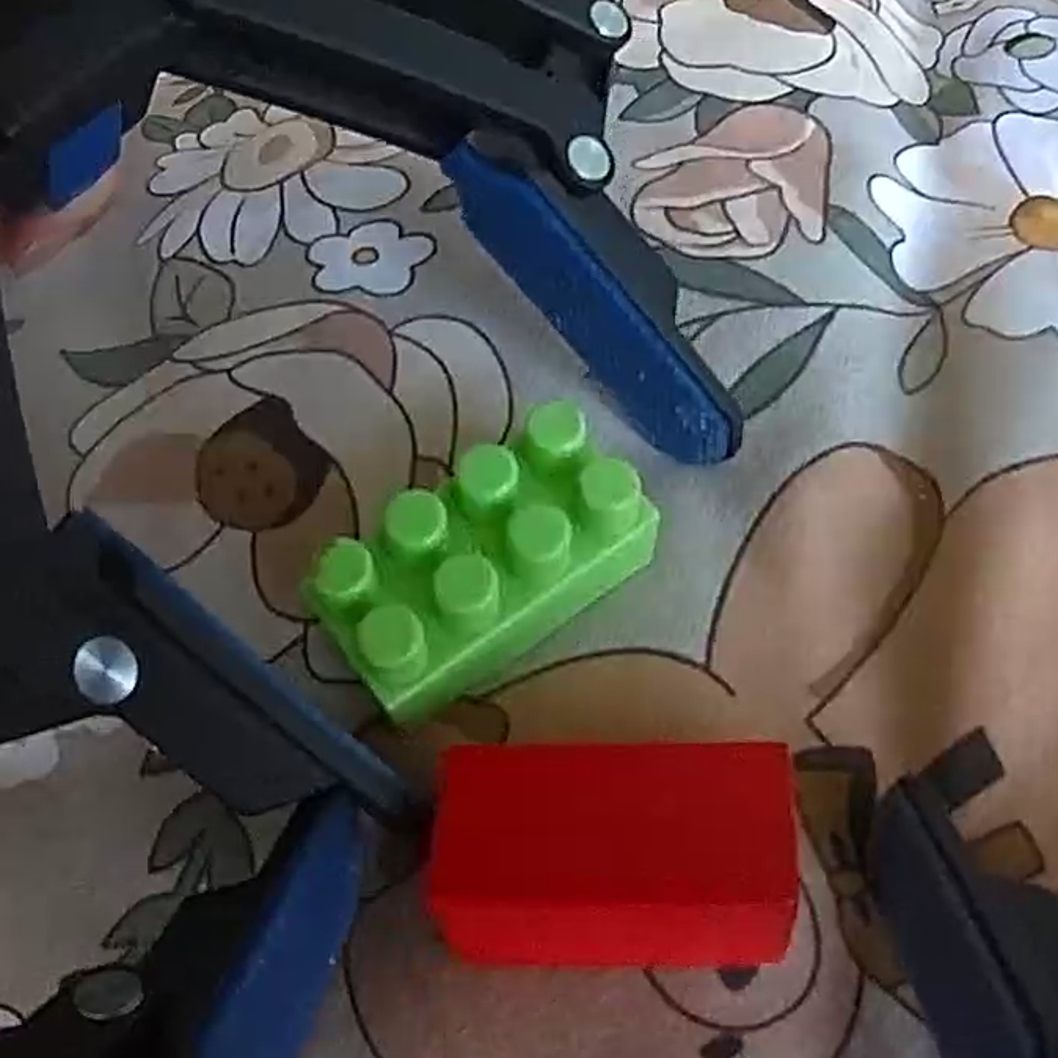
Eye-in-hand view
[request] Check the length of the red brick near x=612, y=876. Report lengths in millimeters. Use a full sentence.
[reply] Along its longest axis, the red brick near x=612, y=876 measures 39 millimeters.
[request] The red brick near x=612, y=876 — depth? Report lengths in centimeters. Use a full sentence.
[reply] From the lens, the red brick near x=612, y=876 is about 9.5 centimeters away.
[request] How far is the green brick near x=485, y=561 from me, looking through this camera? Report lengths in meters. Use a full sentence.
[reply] In this image, the depth of the green brick near x=485, y=561 is roughly 0.111 meters.
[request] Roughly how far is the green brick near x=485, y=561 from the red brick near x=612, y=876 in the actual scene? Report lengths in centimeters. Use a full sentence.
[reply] distance from the green brick near x=485, y=561 to the red brick near x=612, y=876 is roughly 3.9 centimeters
